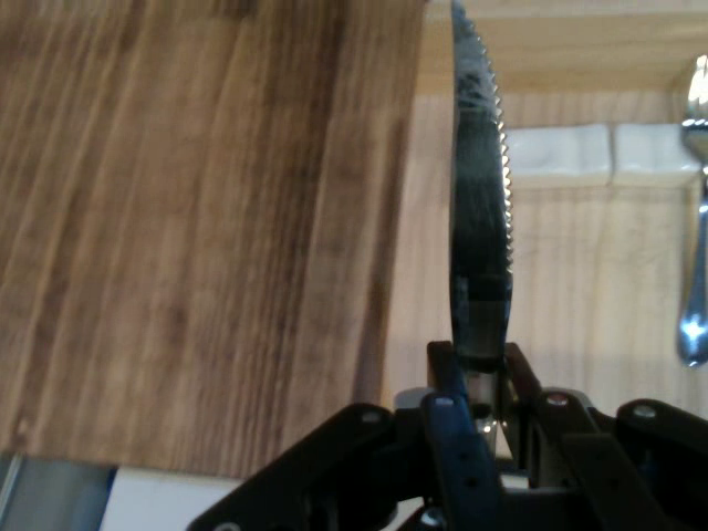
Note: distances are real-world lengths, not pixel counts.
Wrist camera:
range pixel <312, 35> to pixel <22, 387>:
29 centimetres
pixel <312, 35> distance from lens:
44 centimetres
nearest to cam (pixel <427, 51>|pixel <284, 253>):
Pixel <284, 253>
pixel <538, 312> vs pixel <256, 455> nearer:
Pixel <256, 455>
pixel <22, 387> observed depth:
41 centimetres
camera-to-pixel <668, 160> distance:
46 centimetres
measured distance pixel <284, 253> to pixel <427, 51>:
20 centimetres
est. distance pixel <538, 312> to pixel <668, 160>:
14 centimetres
